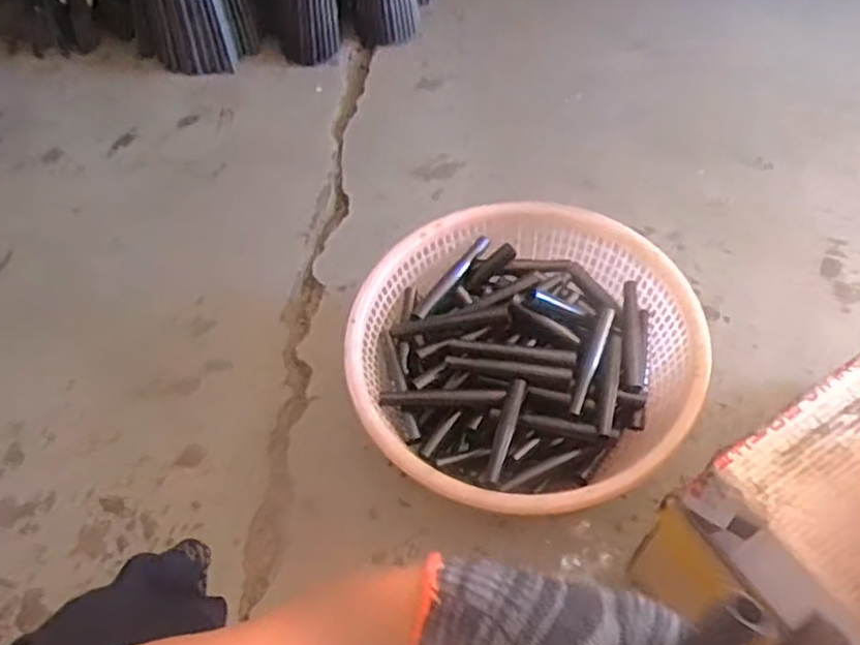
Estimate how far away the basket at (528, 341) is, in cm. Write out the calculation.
Opposite edges: (343, 359), (713, 359)
Real size ≈ 44.4 cm
Size in pixels = 713 - 343 = 370 px
Focal length ≈ 710 px
Depth = focal length · real size / size in pixels = 710 · 44.4 / 370 = 85.2 cm
